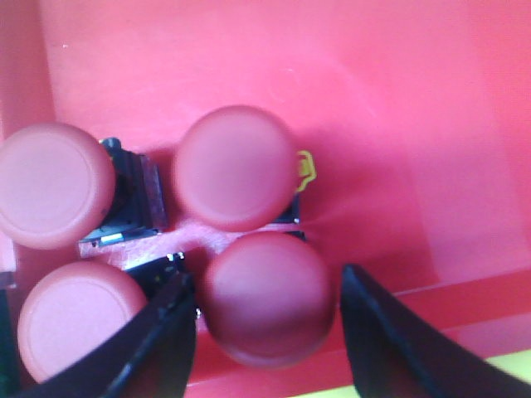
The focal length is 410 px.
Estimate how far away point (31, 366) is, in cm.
11.7
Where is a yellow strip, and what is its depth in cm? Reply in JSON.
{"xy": [519, 365], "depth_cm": 18.5}
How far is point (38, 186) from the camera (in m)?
0.12
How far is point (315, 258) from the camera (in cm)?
11.8
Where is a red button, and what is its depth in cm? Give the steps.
Location: (270, 298)
Edges: (223, 251), (316, 349)
Apparent size = sqrt((316 - 223)**2 + (349 - 251)**2) = 135 px
Real size ~ 3.7 cm
Depth = focal length * real size / apparent size = 410 * 3.7 / 135 = 11.2 cm
